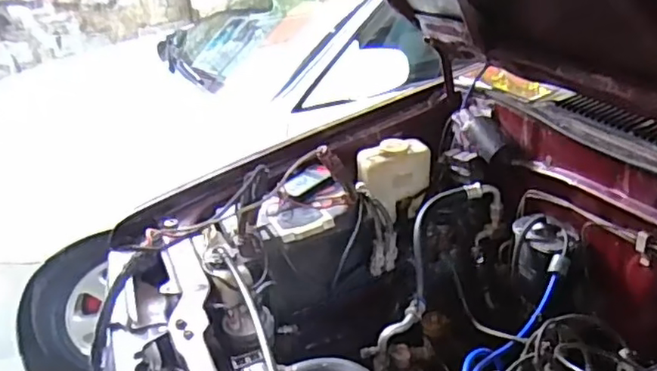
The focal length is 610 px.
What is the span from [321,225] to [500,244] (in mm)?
369

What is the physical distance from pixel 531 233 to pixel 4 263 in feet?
4.621

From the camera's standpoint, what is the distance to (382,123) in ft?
4.059

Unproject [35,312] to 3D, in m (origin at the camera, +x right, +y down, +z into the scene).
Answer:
(-0.790, 0.349, 1.749)

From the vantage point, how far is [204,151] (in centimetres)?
187.1

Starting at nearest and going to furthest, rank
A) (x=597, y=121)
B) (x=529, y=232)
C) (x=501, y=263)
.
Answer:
(x=597, y=121) < (x=529, y=232) < (x=501, y=263)

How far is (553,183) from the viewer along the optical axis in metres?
1.039

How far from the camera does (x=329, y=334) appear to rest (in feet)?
3.824

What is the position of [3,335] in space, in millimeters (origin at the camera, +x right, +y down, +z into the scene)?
(-876, 412, 1753)

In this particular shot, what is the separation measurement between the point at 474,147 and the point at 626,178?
0.320m

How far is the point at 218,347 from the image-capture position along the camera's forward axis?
89.1cm

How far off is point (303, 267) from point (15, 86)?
1.805 metres

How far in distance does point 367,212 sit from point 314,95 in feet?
2.548

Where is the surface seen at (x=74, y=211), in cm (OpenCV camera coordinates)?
(-69.2, 7.6, 177.1)

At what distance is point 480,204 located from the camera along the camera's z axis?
1225mm

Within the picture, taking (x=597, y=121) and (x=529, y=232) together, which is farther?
(x=529, y=232)

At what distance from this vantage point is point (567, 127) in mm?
948

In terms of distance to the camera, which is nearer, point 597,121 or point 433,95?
point 597,121

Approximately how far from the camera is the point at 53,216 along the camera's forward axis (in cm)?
175.7

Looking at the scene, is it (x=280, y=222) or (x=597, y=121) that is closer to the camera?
(x=597, y=121)

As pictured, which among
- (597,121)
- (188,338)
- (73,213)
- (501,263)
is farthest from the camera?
(73,213)

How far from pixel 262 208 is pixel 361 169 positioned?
208 mm

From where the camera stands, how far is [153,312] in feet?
3.423
